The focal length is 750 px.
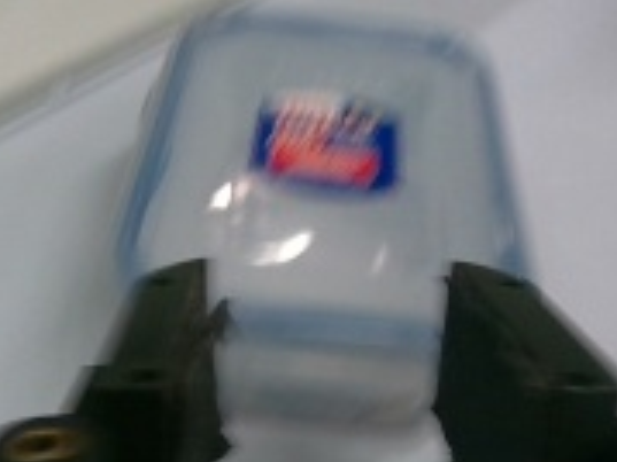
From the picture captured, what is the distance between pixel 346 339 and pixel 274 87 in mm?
82

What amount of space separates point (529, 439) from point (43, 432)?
50 mm

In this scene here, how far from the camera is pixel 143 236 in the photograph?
0.161 m

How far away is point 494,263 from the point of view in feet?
0.554

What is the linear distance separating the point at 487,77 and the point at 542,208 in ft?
0.204

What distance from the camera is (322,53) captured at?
219mm

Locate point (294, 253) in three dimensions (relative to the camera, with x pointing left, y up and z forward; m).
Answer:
(0.003, -0.005, 0.163)

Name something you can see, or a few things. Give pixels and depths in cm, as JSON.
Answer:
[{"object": "box", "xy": [322, 212], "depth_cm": 17.3}]

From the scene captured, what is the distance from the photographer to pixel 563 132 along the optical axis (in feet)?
0.967

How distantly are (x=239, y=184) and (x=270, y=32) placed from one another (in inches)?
2.65

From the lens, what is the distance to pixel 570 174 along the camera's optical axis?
0.909 feet

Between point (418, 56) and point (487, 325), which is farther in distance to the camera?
point (418, 56)

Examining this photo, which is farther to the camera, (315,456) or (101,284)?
(101,284)

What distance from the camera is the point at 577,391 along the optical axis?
0.076m

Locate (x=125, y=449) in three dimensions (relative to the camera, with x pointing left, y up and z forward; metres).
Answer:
(0.019, -0.023, 0.075)

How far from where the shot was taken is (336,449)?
187mm

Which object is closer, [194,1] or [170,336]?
[170,336]

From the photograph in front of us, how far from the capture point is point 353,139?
0.630 ft
